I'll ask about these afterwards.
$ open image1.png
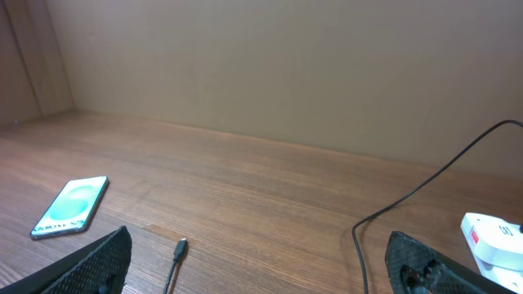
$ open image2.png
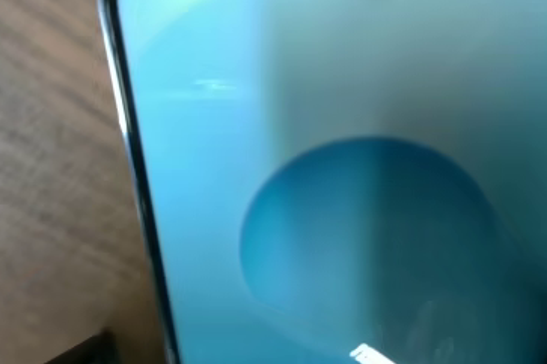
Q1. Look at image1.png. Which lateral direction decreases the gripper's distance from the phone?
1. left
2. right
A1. 1

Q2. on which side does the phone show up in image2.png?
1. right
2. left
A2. 1

